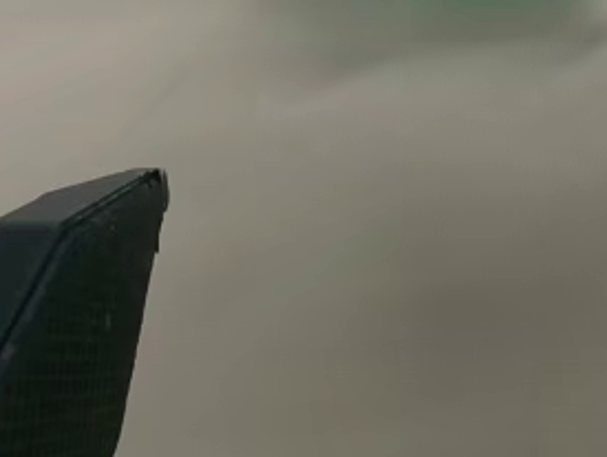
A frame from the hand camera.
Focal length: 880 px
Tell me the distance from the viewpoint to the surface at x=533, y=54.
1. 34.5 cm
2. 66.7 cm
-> 1
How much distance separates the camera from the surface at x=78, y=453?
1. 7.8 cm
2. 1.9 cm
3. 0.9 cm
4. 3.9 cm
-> 1
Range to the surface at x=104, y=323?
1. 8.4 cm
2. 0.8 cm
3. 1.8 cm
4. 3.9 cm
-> 1
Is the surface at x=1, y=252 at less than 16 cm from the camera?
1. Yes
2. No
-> 1
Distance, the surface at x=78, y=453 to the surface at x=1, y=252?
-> 1.8 cm
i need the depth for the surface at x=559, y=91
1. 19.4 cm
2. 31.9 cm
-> 2
